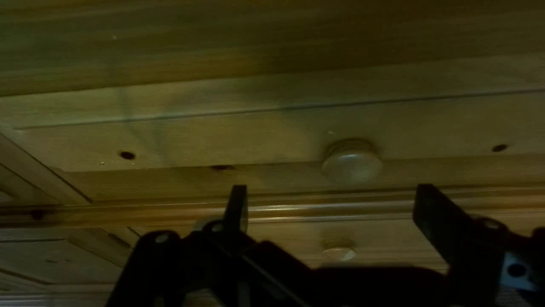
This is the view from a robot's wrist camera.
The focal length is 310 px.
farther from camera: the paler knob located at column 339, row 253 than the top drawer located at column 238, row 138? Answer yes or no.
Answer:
Yes.
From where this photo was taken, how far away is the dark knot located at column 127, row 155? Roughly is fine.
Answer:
Around 24 cm.
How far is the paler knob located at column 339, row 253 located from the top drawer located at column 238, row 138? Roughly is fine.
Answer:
Around 25 cm.
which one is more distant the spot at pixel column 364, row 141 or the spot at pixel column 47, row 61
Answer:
The spot at pixel column 364, row 141.
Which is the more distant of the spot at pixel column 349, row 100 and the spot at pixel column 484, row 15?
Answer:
The spot at pixel column 349, row 100.
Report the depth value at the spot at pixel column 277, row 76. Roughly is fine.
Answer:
Around 18 cm.
